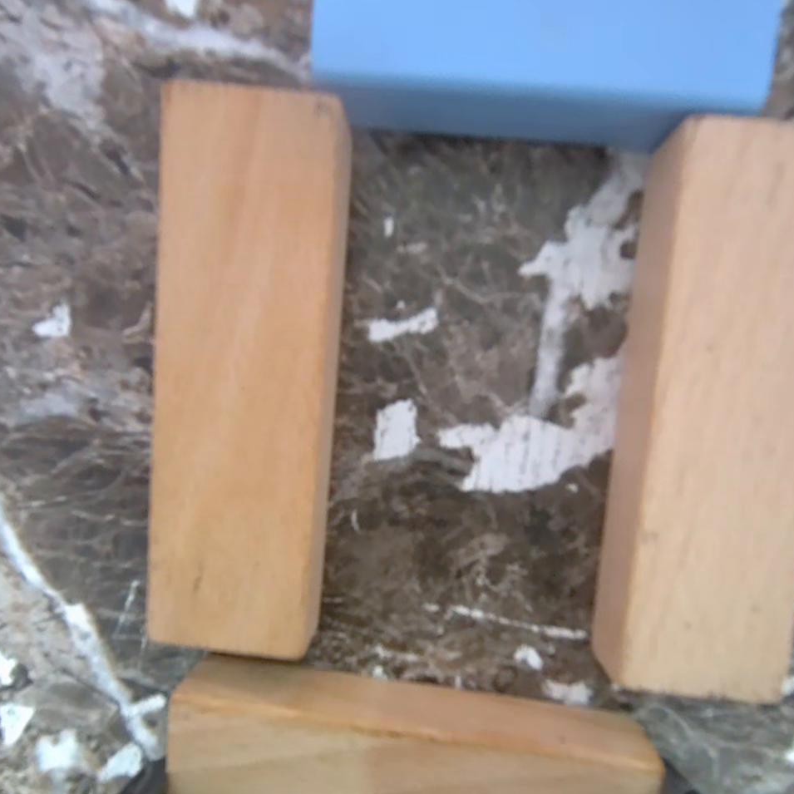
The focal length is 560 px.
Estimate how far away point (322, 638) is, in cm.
9.9
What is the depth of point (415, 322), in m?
0.09
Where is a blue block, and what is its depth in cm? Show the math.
Position in the image: (554, 57)
Edge pixels: (312, 61), (772, 61)
Size in the image = 772 − 312 = 460 px
Physical size ≈ 6.0 cm
Distance from the camera = focal length × physical size ÷ size in the image = 560 × 6.0 ÷ 460 = 7.3 cm
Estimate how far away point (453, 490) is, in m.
0.10
